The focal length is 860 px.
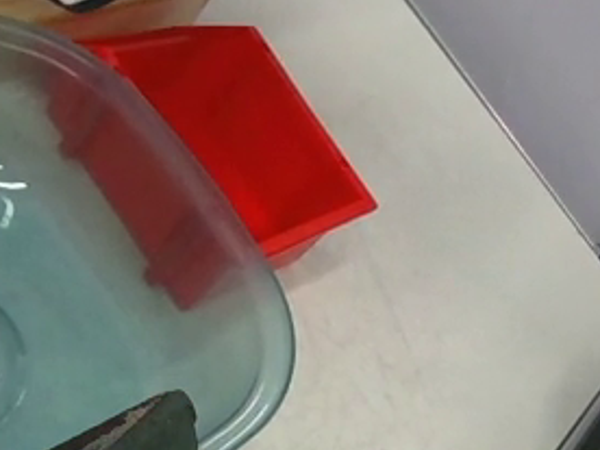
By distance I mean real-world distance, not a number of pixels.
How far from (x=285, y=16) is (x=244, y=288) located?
34.4 cm

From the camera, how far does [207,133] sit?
0.602 meters

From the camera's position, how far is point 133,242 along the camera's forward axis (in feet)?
1.678

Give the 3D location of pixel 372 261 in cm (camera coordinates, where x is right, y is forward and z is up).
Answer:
(5.4, 62.4, -2.7)

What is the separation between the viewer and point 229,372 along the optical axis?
0.442 m

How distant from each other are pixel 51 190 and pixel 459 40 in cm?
52.6

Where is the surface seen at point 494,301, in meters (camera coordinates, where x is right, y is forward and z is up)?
(0.157, 0.678, -0.061)

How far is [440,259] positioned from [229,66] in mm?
220

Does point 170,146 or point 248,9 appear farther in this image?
point 248,9

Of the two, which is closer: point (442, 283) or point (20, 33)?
point (20, 33)

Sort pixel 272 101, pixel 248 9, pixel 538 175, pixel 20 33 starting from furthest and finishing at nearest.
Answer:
pixel 538 175
pixel 248 9
pixel 272 101
pixel 20 33

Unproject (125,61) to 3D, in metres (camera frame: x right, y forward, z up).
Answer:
(-0.101, 0.546, 0.095)

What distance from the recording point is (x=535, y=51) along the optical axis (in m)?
0.847

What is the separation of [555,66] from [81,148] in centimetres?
51.7

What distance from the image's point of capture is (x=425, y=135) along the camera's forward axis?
0.745 m

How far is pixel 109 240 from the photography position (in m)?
0.509

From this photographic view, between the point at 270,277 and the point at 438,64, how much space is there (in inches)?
17.33

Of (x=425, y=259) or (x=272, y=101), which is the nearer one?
(x=272, y=101)

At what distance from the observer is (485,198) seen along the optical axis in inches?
29.42

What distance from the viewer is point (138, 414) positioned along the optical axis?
134mm

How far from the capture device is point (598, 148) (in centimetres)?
83.6

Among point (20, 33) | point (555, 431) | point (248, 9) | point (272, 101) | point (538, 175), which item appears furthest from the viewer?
point (538, 175)

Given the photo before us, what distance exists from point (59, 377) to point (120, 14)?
0.229 m
